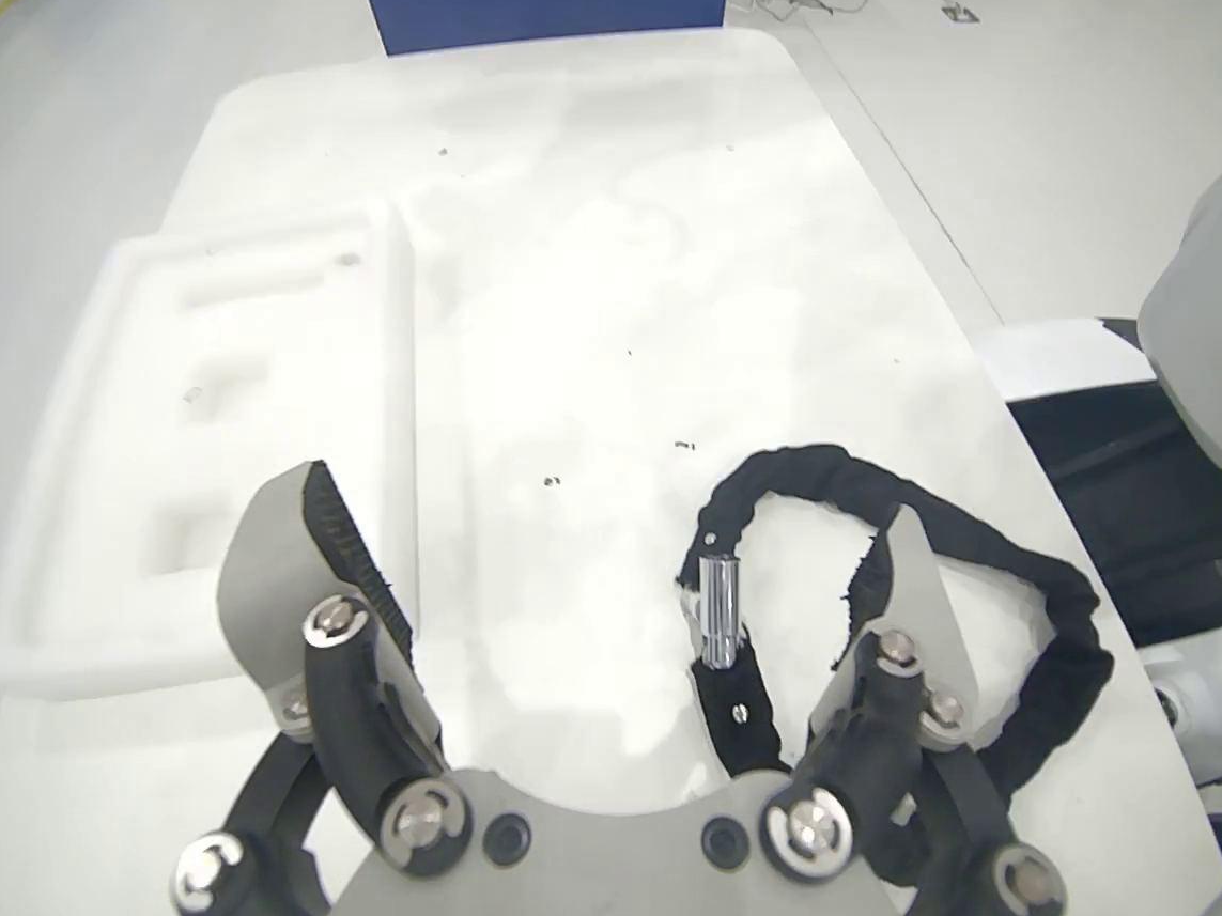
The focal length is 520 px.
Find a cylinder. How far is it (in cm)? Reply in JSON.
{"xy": [722, 611], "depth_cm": 22.4}
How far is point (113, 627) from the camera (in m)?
0.223
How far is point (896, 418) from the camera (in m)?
0.311
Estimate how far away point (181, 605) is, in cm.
22.8
